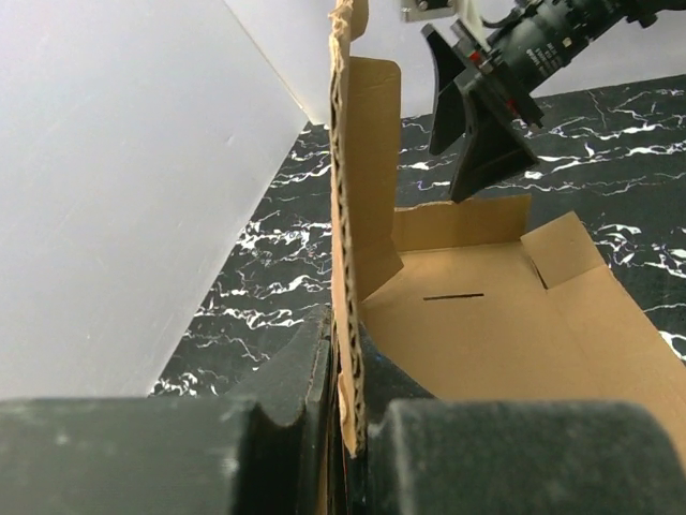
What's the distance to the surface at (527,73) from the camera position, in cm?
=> 34.8
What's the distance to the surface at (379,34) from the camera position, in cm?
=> 67.6
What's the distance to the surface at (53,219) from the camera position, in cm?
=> 57.0
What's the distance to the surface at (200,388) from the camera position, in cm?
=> 63.2
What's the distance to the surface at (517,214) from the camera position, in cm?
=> 45.7
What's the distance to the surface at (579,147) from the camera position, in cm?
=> 53.3
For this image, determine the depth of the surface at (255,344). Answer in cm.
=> 61.5
